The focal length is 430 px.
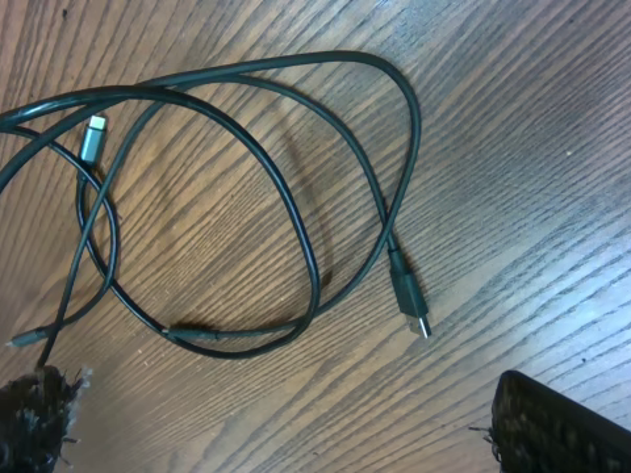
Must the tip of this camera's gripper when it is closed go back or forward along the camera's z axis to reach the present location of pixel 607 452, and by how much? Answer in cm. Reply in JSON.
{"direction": "back", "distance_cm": 3.0}

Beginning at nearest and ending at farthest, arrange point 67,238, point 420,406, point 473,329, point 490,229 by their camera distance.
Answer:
point 490,229
point 473,329
point 420,406
point 67,238

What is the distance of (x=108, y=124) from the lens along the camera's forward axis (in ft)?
0.77

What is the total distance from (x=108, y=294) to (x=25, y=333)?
9.1cm

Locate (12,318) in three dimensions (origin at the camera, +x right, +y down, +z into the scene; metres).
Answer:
(-0.247, 0.067, 0.330)

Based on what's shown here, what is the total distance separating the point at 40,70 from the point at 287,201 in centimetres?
16.7

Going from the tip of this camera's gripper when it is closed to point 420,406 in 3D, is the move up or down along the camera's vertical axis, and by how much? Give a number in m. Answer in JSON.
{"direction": "down", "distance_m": 0.066}

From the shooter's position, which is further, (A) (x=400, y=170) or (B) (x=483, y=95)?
(A) (x=400, y=170)

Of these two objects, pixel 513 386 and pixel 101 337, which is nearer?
pixel 513 386

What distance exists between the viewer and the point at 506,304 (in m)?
0.22

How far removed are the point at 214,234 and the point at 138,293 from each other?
8.1 cm

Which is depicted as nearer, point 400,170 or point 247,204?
point 400,170

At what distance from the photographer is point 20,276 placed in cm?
30.6

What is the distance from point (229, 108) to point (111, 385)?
0.25 meters

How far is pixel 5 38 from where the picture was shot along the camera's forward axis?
0.752 feet

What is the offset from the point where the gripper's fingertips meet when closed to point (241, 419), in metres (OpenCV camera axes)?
(-0.047, 0.097, 0.207)

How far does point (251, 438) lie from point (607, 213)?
0.855 feet

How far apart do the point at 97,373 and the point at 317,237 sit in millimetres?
228

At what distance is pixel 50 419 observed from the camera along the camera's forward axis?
0.260 feet

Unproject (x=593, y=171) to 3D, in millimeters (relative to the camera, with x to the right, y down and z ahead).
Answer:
(115, -27, 183)

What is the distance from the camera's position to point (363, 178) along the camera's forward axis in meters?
0.21

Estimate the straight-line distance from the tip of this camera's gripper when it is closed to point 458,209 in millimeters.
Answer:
139

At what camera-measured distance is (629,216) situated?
18.6 cm

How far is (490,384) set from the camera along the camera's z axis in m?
0.24

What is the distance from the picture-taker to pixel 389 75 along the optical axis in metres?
0.19

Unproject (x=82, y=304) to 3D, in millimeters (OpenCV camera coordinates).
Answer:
(-171, 50, 300)

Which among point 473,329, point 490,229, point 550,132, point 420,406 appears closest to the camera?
point 550,132
